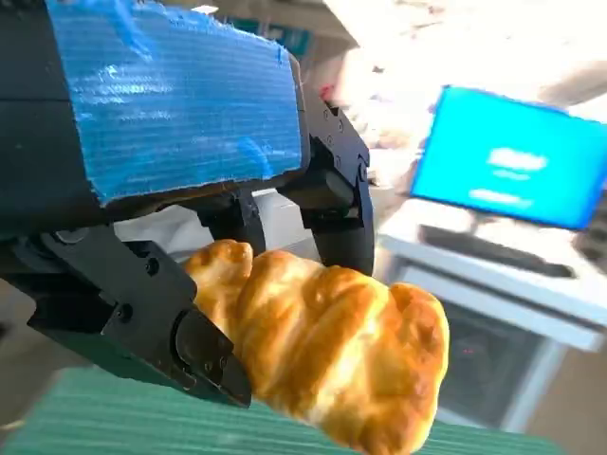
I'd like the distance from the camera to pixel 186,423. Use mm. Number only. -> 359
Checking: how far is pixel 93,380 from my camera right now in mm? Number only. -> 381
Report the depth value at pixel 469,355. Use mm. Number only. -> 1035
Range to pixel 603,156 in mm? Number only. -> 1104
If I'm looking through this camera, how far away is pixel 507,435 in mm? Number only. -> 462
